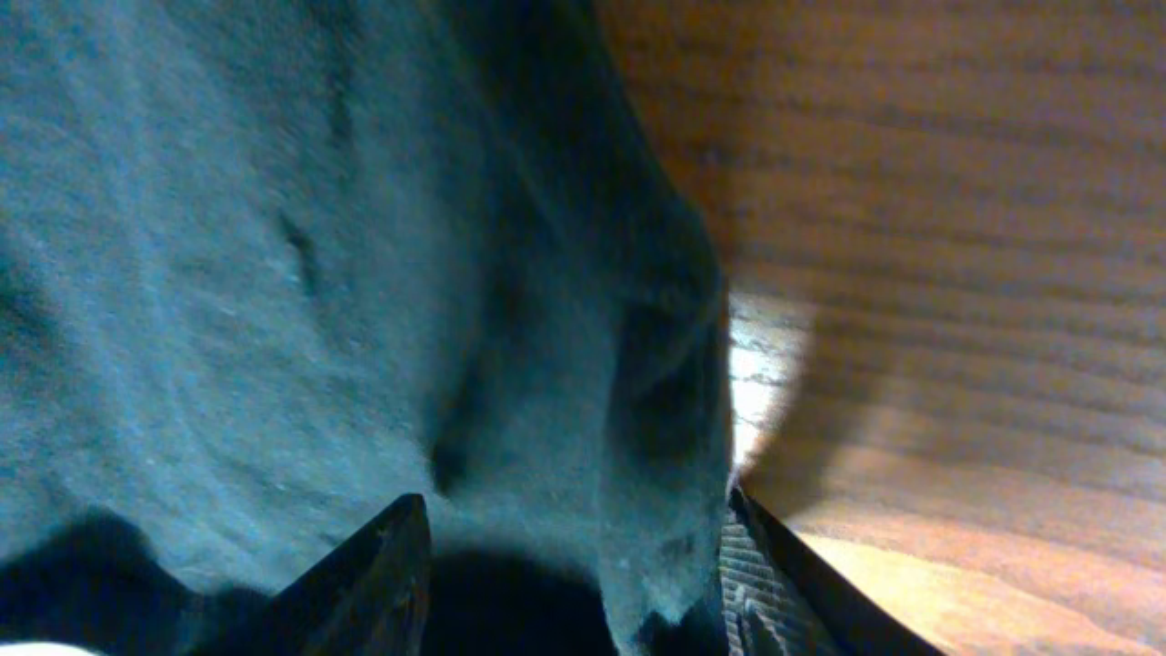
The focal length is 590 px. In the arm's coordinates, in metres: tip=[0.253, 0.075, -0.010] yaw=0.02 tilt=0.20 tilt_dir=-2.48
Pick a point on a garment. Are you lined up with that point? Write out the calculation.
Garment: pixel (361, 274)
Spot straight below the gripper: (579, 526)
Gap right in the image: about -0.031 m
Gap up in the image: about 0.043 m
Image right, in the arm's axes = (cos(yaw), sin(yaw)) = (cos(0.02), sin(0.02)) = (1.000, 0.020)
Image up, in the arm's axes = (-sin(yaw), cos(yaw)) = (-0.020, 1.000)
Move = gap right * image right + gap up * image up = -0.031 * (1.000, 0.020) + 0.043 * (-0.020, 1.000) = (-0.032, 0.042) m
Goal = tip + move = (0.253, 0.075) + (-0.032, 0.042) = (0.221, 0.117) m
Length of the move = sqrt((-0.032)^2 + 0.042^2) = 0.053 m
Lined up (within 0.02 m)? 0.053 >= 0.02, so no
